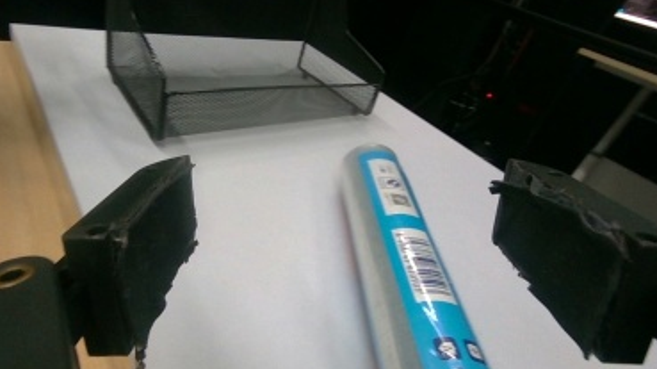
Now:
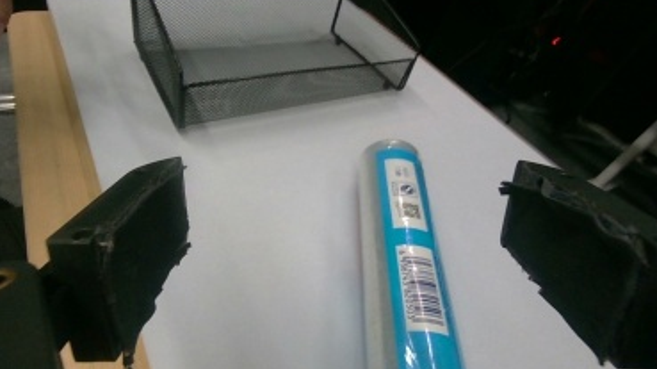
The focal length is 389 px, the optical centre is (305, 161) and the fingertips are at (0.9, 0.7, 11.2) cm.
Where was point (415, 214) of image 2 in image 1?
[405, 203]
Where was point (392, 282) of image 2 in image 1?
[393, 261]
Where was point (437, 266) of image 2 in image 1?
[433, 247]
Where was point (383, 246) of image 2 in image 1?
[378, 232]
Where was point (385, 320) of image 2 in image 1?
[391, 297]
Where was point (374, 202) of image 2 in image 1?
[362, 197]
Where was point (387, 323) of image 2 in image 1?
[393, 299]
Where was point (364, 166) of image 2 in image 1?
[345, 171]
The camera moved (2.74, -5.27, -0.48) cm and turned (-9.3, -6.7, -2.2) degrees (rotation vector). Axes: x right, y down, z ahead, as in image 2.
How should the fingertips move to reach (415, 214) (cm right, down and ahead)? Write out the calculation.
In image 1: (405, 203)
Lens distortion: small
With the camera's turn undone = (405, 203) rotated by (9.3, 6.7, 2.2) degrees = (454, 145)
Parallax in y = 145 - 214 = -69 px
Pixels from centre = 145 - 161 = -16 px
Depth = (focal length * move down - pixels from centre * move ahead) / parallax = (389 * (-5.27) - (-16) * (-0.48)) / (-69) = (-2050.03 - 7.68) / (-69) = -2057.71 / (-69) = 29.8 cm
Right of the camera = (x - centre x) * depth / focal length = (415 - 305) * 29.8 / 389 = 8.4 cm
Down from the camera = (y - centre y) * depth / focal length = (214 - 161) * 29.8 / 389 = 4.1 cm
From the fingertips = (right, down, depth) - fingertips = (8.4, 4.1, 29.8) - (0.9, 0.7, 11.2) = (7.5, 3.4, 18.6) cm
Would closing now pinch that exact spot? no
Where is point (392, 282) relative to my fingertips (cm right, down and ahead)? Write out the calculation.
In image 1: (393, 261)
Lens distortion: small
With the camera's turn undone = (393, 261) rotated by (9.3, 6.7, 2.2) degrees = (436, 202)
Parallax in y = 202 - 282 = -80 px
Pixels from centre = 202 - 161 = 41 px
Depth = (focal length * move down - pixels from centre * move ahead) / parallax = (389 * (-5.27) - 41 * (-0.48)) / (-80) = (-2050.03 - (-19.68)) / (-80) = -2030.35 / (-80) = 25.4 cm
Right of the camera = (x - centre x) * depth / focal length = (392 - 305) * 25.4 / 389 = 5.7 cm
Down from the camera = (y - centre y) * depth / focal length = (282 - 161) * 25.4 / 389 = 7.9 cm
From the fingertips = (right, down, depth) - fingertips = (5.7, 7.9, 25.4) - (0.9, 0.7, 11.2) = (4.8, 7.2, 14.2) cm
Would closing now pinch that exact spot? no
